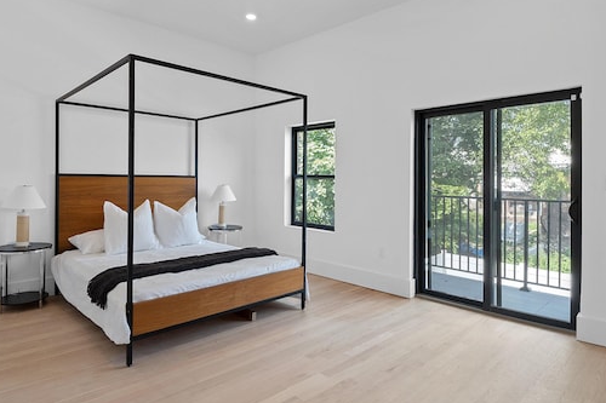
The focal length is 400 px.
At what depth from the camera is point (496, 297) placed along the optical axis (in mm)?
3470

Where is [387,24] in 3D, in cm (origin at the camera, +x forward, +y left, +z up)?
(400, -87, 183)

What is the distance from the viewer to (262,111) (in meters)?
5.55

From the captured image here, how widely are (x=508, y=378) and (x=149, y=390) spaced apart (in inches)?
81.5

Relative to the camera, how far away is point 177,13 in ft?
13.8

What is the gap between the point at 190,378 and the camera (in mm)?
2409

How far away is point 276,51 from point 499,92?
307 centimetres

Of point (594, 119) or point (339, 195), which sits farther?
point (339, 195)

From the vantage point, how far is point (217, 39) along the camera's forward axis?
4.96 m

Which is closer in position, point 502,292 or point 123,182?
point 502,292

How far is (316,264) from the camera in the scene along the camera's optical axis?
486cm

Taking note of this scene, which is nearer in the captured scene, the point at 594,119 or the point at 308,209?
the point at 594,119

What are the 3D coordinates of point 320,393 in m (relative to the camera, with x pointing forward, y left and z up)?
(2.23, -0.10, -1.05)

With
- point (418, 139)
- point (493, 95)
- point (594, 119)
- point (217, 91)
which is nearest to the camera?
point (594, 119)

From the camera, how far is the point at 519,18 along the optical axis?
3.10 meters

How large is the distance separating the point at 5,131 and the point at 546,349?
15.8 ft

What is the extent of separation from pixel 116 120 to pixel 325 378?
3457 millimetres

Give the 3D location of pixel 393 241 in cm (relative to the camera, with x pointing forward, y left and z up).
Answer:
(405, -93, -40)

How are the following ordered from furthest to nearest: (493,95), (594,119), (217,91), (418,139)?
(217,91) → (418,139) → (493,95) → (594,119)

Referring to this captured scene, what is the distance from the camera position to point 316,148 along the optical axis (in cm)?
504

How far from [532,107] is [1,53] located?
4.69 metres

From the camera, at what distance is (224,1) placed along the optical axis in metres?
3.90

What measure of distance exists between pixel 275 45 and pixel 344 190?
2.21 m
